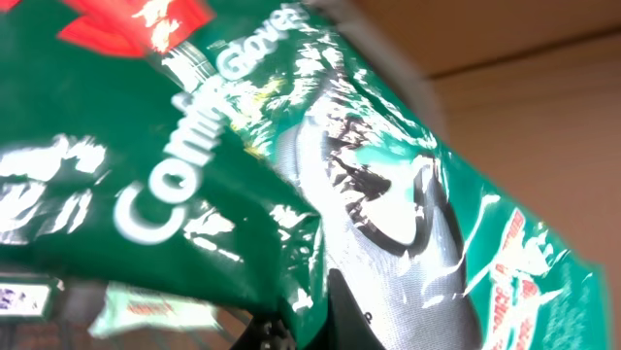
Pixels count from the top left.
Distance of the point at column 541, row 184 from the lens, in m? Roughly 0.468 meters.
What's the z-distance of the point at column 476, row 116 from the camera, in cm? About 55.4 centimeters from the camera.
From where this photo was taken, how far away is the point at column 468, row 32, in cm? Around 40.9 centimeters.
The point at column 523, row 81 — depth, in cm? The depth is 47.4 centimeters.
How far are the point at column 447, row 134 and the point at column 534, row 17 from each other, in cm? It's about 24.2 centimeters.
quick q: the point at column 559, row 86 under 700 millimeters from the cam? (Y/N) Y
